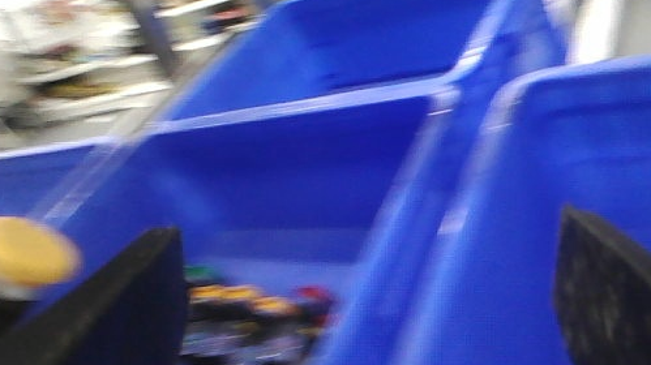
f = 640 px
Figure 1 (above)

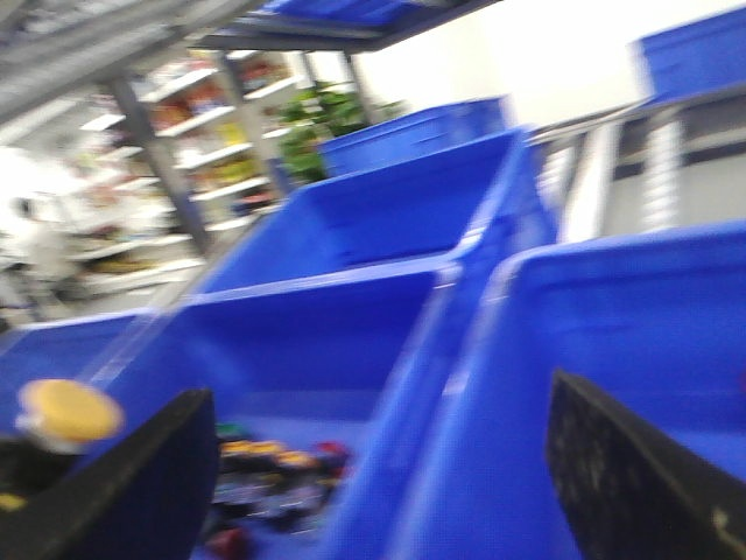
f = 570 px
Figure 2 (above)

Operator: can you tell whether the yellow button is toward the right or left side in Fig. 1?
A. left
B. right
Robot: A.
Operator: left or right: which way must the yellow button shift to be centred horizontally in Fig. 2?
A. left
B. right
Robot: B.
